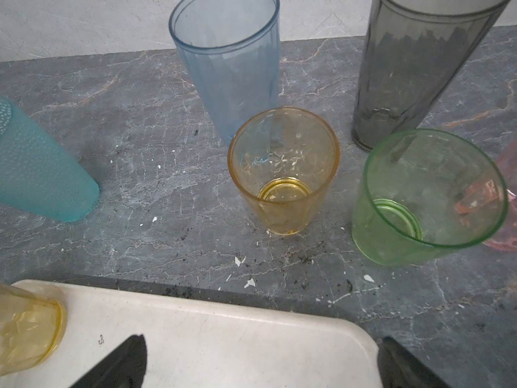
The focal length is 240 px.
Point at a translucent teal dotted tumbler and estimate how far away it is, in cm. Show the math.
Pixel: (0, 157)
Opposite edges: (2, 202), (33, 121)
Size in the image = sqrt((33 - 2)^2 + (202 - 121)^2) = 87 px
Actual size ≈ 7.6 cm
Depth = focal length * actual size / size in the image = 240 * 7.6 / 87 = 21.0 cm
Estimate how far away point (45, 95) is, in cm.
39.5
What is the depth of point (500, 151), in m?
0.252
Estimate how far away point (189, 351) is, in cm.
21.1
